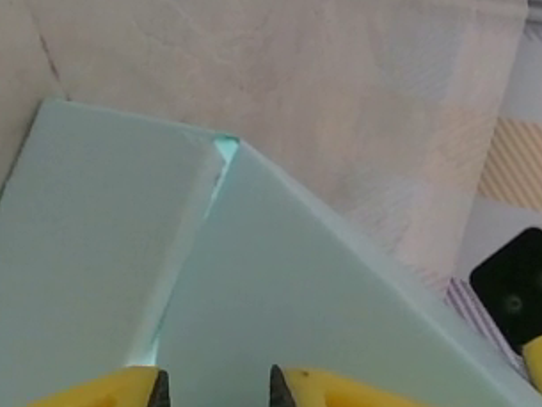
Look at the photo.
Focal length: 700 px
depth diff pixel column 455, row 41 - pixel column 0, row 91 (cm): 31.7
measured depth of pixel column 137, row 343 (cm): 11.0
real distance pixel column 137, row 343 to pixel column 32, row 127 (cm): 4.6
pixel column 32, row 127 camera range (cm): 12.7
farthest of pixel column 349, row 173 and pixel column 111, row 290: pixel column 349, row 173
pixel column 349, row 173 to pixel column 448, row 274 dist (cm): 37.1
distance pixel column 0, row 91 to pixel column 111, row 290 (cm): 4.1
